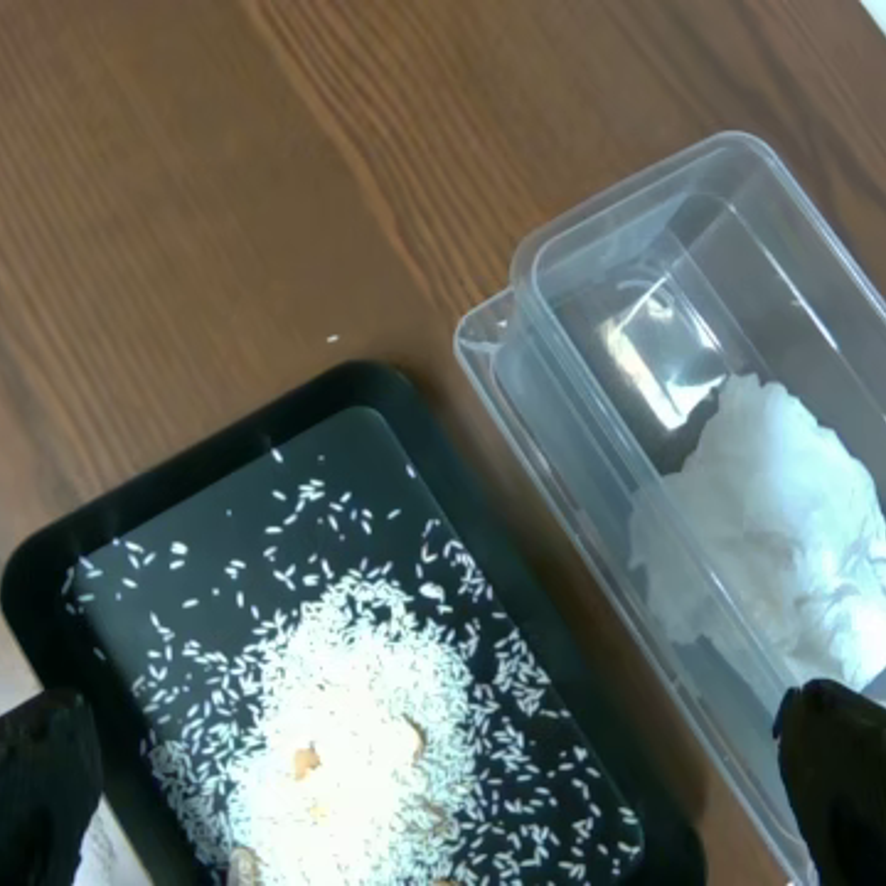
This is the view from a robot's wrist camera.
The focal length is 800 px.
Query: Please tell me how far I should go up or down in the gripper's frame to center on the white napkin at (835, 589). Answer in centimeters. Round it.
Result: Down 15 centimeters.
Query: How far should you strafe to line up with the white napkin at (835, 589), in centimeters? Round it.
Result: Right 19 centimeters.
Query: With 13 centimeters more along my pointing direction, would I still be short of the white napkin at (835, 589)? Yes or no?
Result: Yes.
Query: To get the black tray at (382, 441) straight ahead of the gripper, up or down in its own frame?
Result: Down.
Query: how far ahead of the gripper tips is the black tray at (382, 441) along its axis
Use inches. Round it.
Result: 11 inches.
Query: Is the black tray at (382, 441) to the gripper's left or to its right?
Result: Left.
